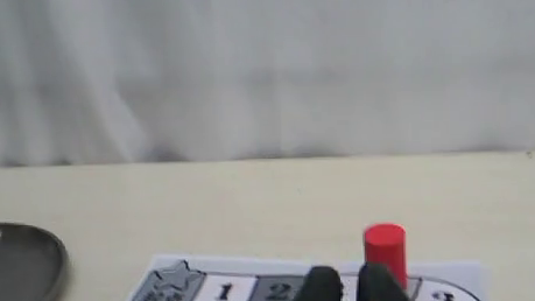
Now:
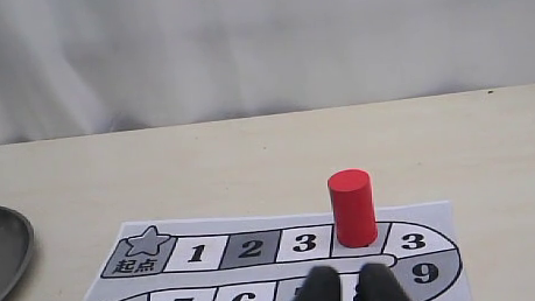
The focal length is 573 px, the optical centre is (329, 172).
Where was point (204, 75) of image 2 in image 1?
[246, 115]
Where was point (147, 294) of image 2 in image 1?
out of view
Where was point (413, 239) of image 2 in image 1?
[443, 298]
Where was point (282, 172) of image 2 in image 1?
[315, 217]
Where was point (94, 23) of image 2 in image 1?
[147, 59]
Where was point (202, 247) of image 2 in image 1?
[230, 287]
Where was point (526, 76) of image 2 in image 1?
out of view
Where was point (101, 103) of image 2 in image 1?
[145, 134]
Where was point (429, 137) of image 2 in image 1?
[464, 195]
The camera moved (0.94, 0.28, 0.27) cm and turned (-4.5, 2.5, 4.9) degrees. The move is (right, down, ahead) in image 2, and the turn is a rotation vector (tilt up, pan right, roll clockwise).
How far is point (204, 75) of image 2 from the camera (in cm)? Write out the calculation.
Match in image 1: (246, 115)
Lens distortion: small
Corrected for the turn = (246, 115) rotated by (4.5, -2.5, -4.9) degrees = (213, 77)
Parallax in x = 213 - 204 = 9 px, too small to triangulate
Depth ≈ 70.1 cm
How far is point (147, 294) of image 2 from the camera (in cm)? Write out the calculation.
Match in image 1: out of view, so can't triangulate
Depth ≈ 44.9 cm
